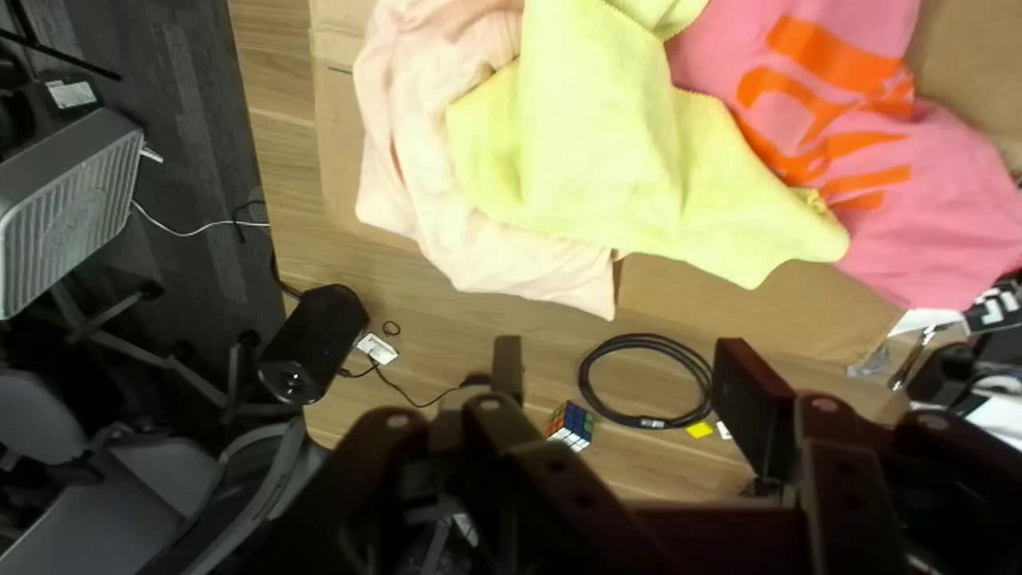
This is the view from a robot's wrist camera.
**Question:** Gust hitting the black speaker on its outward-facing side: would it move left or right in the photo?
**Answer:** right

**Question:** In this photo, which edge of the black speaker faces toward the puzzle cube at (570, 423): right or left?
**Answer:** right

